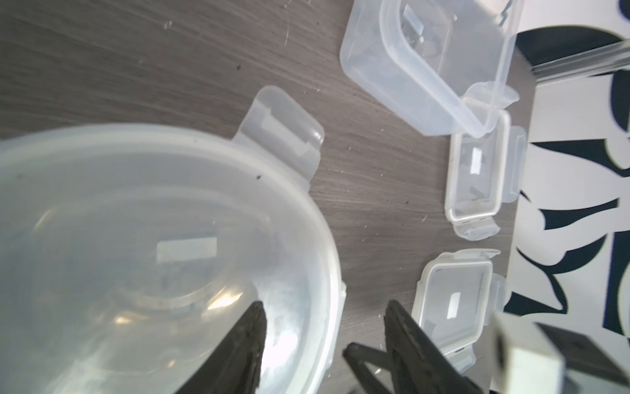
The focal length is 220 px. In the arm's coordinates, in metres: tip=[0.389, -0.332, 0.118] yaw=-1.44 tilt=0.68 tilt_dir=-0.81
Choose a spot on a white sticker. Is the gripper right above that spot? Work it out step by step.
White sticker: pixel (453, 304)
Going straight down, the gripper lands at: (252, 248)
Error right in the image ≈ 0.317 m
Error up in the image ≈ -0.145 m
Image right, in the arm's axes = (cos(yaw), sin(yaw)) = (cos(-1.44), sin(-1.44)) = (0.130, -0.991)
Image up, in the arm's axes = (-sin(yaw), cos(yaw)) = (0.991, 0.130)
Move = error right * image right + error up * image up = 0.317 * (0.130, -0.991) + (-0.145) * (0.991, 0.130) = (-0.102, -0.333) m
Goal = tip + move = (0.389, -0.332) + (-0.102, -0.333) = (0.287, -0.665) m
Distance to move = sqrt((-0.102)^2 + (-0.333)^2) = 0.348 m
Lined up (within 0.02 m)? 0.348 >= 0.02, so no
